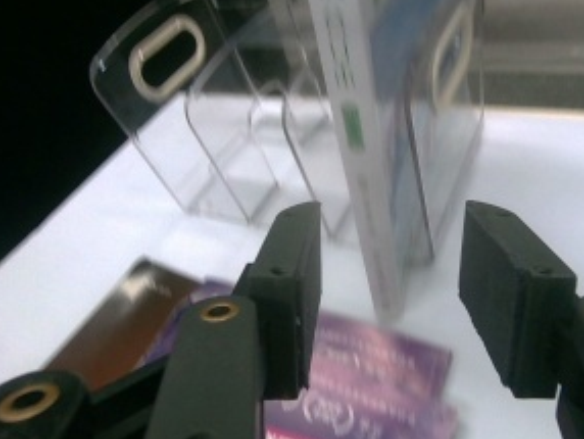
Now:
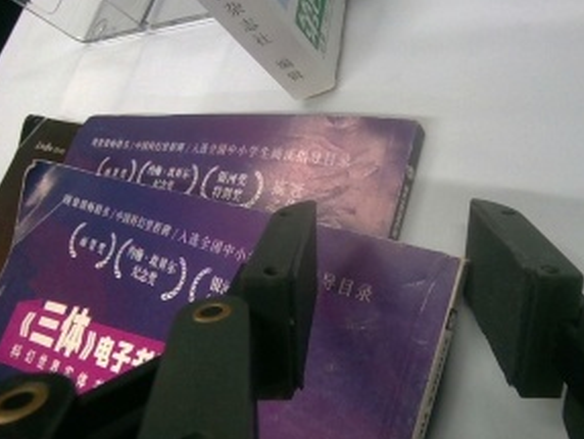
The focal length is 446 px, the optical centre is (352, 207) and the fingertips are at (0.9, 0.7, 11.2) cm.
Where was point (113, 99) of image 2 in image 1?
[215, 266]
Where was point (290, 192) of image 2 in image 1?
[377, 373]
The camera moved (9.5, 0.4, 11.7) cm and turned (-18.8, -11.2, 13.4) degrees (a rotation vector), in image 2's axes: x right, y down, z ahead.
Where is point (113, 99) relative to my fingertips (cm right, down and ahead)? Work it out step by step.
In image 1: (215, 266)
Lens distortion: small
Corrected for the turn = (215, 266) rotated by (18.8, 11.2, -13.4) degrees = (306, 139)
Parallax in x = 306 - 113 = 193 px
Pixels from centre = 306 - 352 = -46 px
Depth = (focal length * move right - pixels from centre * move ahead) / parallax = (446 * 9.5 - (-46) * 11.7) / 193 = (4237 - (-538.2)) / 193 = 4775.2 / 193 = 24.7 cm
Right of the camera = (x - centre x) * depth / focal length = (113 - 352) * 24.7 / 446 = -13.2 cm
Down from the camera = (y - centre y) * depth / focal length = (99 - 207) * 24.7 / 446 = -6.0 cm
Offset = (right, down, depth) - fingertips = (-13.2, -6.0, 24.7) - (0.9, 0.7, 11.2) = (-14.1, -6.7, 13.5) cm
Between the fingers? no
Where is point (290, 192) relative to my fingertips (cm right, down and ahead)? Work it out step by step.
In image 1: (377, 373)
Lens distortion: small
Corrected for the turn = (377, 373) rotated by (18.8, 11.2, -13.4) degrees = (483, 203)
Parallax in x = 483 - 290 = 193 px
Pixels from centre = 483 - 352 = 131 px
Depth = (focal length * move right - pixels from centre * move ahead) / parallax = (446 * 9.5 - 131 * 11.7) / 193 = (4237 - 1532.7) / 193 = 2704.3 / 193 = 14.0 cm
Right of the camera = (x - centre x) * depth / focal length = (290 - 352) * 14.0 / 446 = -1.9 cm
Down from the camera = (y - centre y) * depth / focal length = (192 - 207) * 14.0 / 446 = -0.5 cm
Offset = (right, down, depth) - fingertips = (-1.9, -0.5, 14.0) - (0.9, 0.7, 11.2) = (-2.8, -1.2, 2.8) cm
Between the fingers? no
